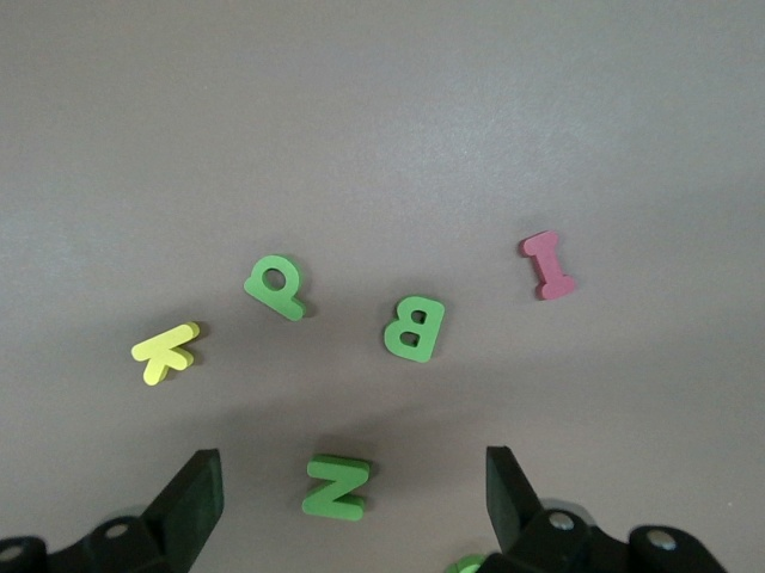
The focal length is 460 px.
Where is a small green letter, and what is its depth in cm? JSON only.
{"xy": [421, 315], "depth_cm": 22.9}
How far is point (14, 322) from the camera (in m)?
0.233
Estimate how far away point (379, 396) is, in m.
0.235
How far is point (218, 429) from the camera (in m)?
0.238
